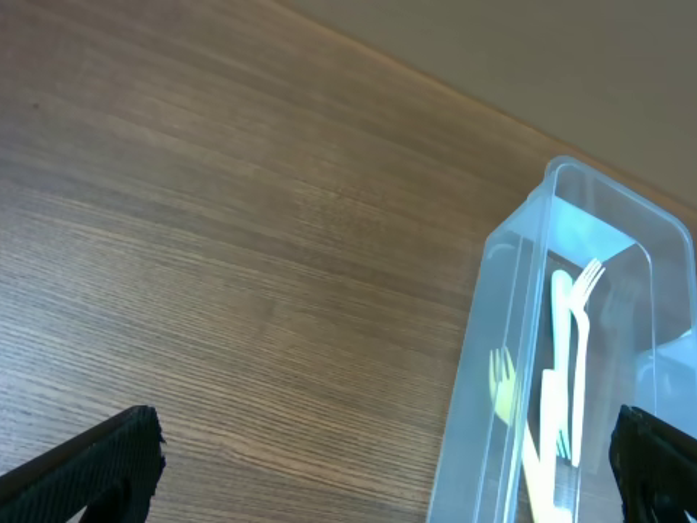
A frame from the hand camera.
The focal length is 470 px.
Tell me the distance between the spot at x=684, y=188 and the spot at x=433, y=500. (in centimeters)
45.6
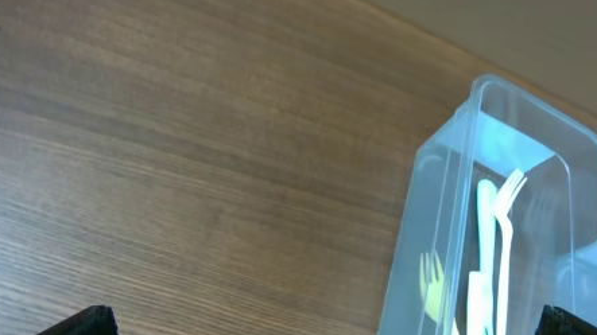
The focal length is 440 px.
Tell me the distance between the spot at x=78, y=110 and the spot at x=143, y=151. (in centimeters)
5.2
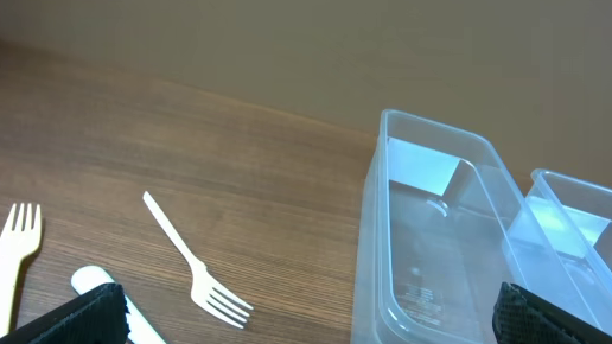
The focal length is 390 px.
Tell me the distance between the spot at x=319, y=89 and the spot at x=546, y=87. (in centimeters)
34.1
